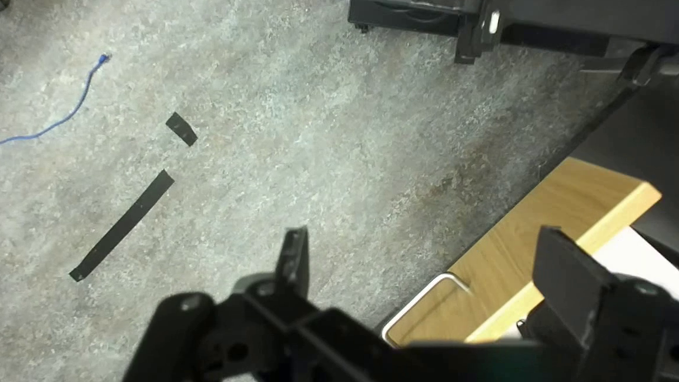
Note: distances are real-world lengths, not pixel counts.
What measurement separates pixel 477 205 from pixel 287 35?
2.327 feet

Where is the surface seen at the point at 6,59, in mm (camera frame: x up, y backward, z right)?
(400, -1303, -1009)

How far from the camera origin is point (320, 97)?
121.0cm

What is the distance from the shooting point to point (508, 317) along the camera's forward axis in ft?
1.185

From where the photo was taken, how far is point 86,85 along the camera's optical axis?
50.74 inches

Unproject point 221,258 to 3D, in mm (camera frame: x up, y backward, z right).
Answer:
(-211, -1349, -370)

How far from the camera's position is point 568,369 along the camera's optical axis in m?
0.089

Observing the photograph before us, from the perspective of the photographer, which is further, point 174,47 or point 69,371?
point 69,371

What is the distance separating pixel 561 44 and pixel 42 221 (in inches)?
62.74

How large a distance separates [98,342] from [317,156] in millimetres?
1027

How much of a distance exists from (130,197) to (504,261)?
48.46 inches

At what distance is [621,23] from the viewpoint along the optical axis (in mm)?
390

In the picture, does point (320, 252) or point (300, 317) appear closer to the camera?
point (300, 317)

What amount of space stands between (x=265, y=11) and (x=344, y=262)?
752 mm

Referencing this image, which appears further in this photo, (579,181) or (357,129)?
(357,129)

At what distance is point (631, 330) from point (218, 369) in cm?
9.7

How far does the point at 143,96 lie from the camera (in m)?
1.273

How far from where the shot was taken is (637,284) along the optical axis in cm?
11.7

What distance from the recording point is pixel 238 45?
1.211m

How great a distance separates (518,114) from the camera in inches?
45.10

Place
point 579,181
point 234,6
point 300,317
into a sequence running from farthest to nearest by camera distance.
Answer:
point 234,6 > point 579,181 > point 300,317

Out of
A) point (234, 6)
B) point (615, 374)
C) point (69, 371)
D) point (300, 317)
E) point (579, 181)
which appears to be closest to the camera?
point (615, 374)

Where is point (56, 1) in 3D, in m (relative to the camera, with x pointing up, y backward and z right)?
(0.552, -1.250, -0.822)
